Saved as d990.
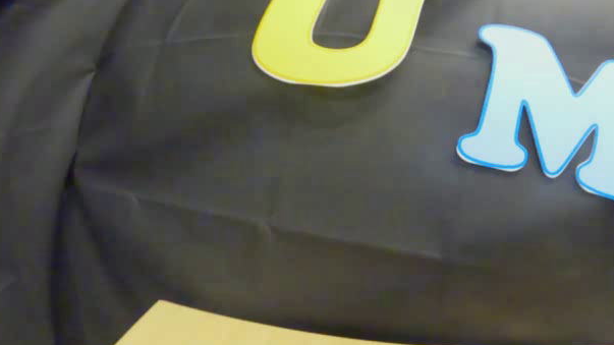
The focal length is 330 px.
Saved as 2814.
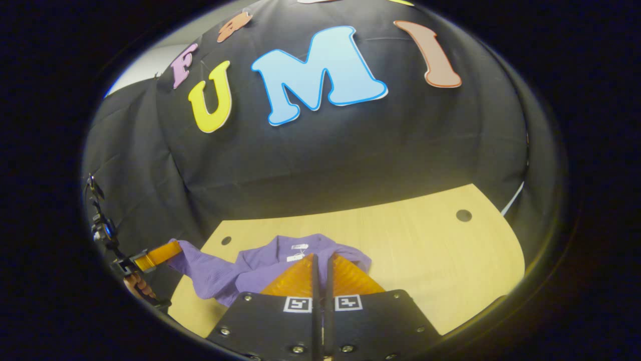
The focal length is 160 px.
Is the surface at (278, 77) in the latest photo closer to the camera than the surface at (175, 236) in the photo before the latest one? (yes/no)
Yes.
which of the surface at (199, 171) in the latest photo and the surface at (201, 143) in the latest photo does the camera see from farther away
The surface at (199, 171) in the latest photo.
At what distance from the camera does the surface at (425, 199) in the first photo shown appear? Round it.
53 centimeters.
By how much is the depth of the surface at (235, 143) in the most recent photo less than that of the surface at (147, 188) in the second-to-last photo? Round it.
19 centimeters.
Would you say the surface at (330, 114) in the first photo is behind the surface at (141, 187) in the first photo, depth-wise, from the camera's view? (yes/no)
No.
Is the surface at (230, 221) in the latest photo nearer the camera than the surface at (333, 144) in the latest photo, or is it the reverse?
The surface at (333, 144) in the latest photo.
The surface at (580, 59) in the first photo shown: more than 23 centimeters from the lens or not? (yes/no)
Yes.
